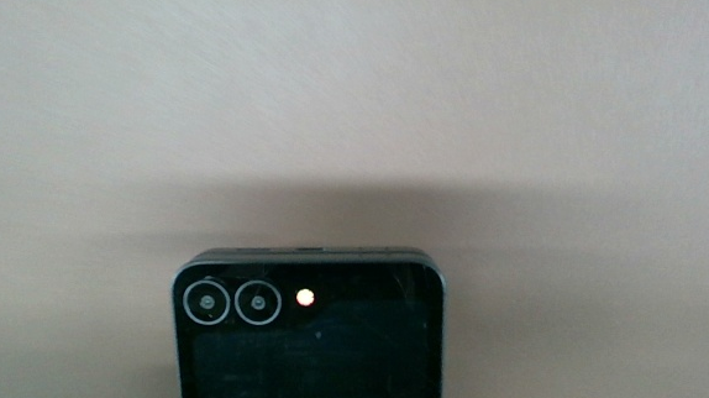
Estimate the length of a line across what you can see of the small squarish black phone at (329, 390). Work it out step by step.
Real size ~ 6.9 cm
Edge pixels: (182, 390), (440, 390)
Apparent size = 440 - 182 = 258 px
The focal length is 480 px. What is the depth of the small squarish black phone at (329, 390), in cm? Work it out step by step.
Depth = focal length * real size / apparent size = 480 * 6.9 / 258 = 12.8 cm
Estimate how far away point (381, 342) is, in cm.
12.7
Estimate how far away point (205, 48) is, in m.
0.17
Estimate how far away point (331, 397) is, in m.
0.13
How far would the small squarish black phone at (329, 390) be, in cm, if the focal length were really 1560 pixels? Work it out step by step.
Depth = focal length * real size / apparent size = 1560 * 6.9 / 258 = 41.7 cm
